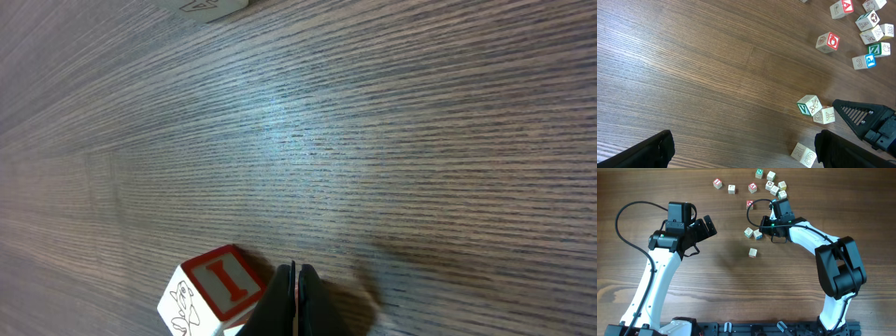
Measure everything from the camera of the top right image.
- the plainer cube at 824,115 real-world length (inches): 1.7
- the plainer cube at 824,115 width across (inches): 1.2
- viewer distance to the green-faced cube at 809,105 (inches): 11.2
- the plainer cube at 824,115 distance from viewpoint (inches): 11.5
